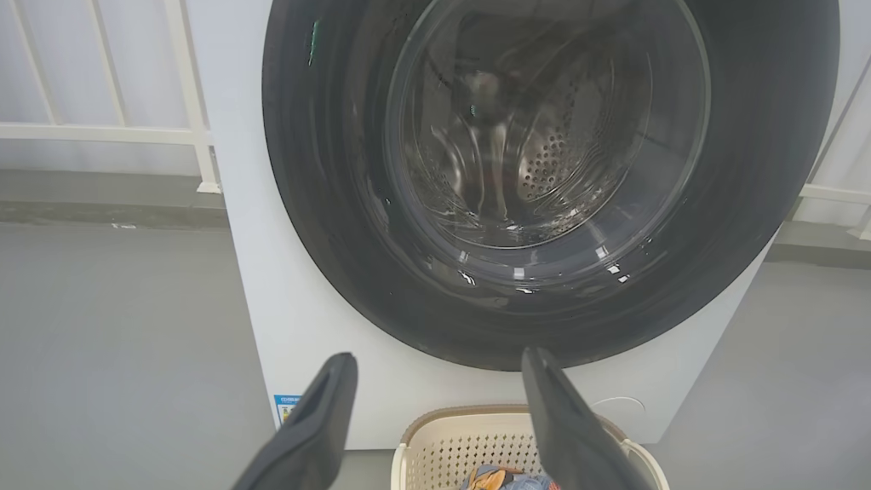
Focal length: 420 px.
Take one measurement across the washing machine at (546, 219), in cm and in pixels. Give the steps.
True size ≈ 52.1 cm
Endpoints: (230, 219), (782, 219)
Apparent size = 782 − 230 = 552 px
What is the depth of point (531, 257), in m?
0.48
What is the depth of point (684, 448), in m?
0.68
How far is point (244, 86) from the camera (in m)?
0.34
